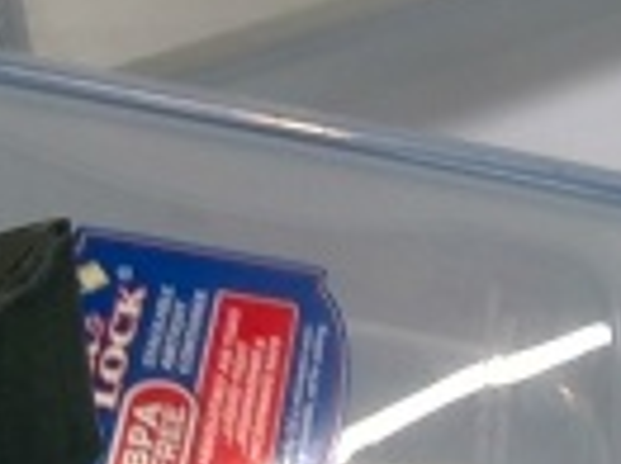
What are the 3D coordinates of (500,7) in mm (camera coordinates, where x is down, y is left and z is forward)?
(-68, -58, 318)

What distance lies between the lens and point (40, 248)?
0.328 feet

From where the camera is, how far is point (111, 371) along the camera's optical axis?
6.44 inches

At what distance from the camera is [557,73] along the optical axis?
12.02 inches

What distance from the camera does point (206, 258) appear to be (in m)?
0.176

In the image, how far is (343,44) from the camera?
0.301 metres

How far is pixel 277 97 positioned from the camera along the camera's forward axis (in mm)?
287

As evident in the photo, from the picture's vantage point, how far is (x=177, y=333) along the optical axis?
0.168m

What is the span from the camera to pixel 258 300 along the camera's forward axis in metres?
0.173

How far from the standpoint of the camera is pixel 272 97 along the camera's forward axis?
0.287m
